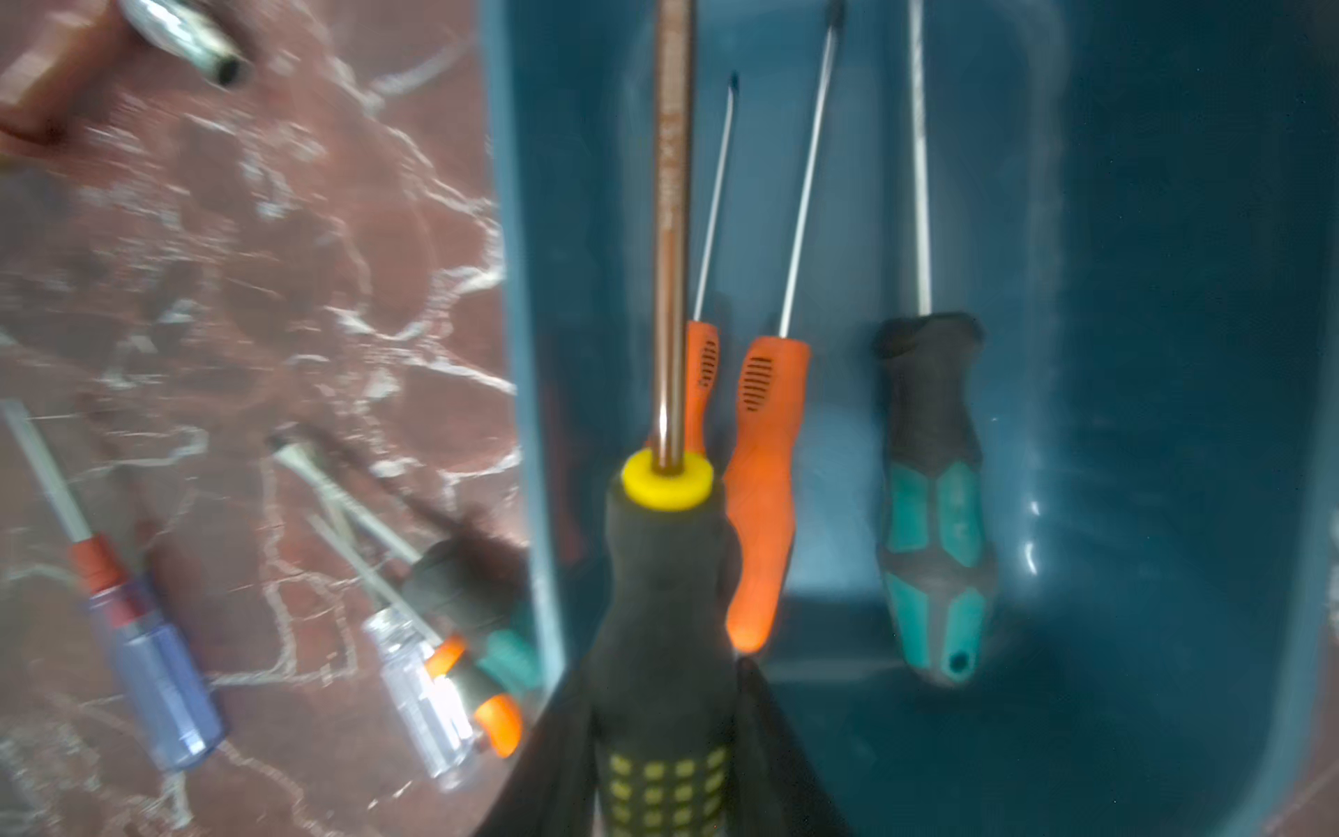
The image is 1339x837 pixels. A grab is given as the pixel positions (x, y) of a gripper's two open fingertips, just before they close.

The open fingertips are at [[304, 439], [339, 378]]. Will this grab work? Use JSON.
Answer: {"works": false, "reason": "finger_hits_object"}

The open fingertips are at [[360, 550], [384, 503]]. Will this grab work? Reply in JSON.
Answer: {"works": false, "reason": "misses"}

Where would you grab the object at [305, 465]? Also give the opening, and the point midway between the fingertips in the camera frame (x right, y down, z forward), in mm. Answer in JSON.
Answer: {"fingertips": [[293, 493], [328, 428]], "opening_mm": 33, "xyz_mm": [-142, 18, 192]}

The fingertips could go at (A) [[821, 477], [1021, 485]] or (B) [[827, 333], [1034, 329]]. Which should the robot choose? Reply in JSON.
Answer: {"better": "A", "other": "off_balance"}

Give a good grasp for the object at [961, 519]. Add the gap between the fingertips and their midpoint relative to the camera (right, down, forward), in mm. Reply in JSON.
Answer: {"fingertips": [[840, 486], [999, 492]], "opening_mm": 49, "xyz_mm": [85, 23, 154]}

